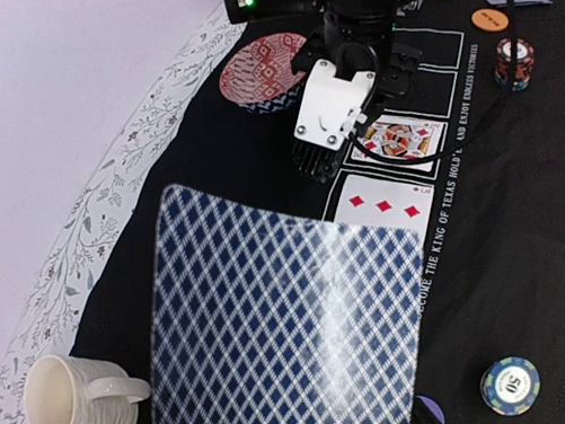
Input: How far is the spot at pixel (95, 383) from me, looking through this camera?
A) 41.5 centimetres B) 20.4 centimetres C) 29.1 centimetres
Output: C)
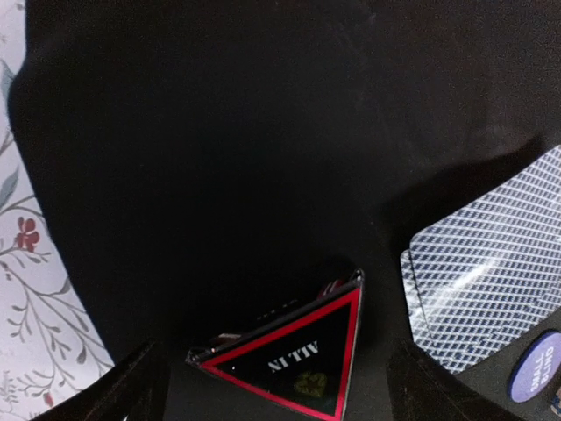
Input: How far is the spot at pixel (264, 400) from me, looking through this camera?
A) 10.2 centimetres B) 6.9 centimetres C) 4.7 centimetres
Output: A)
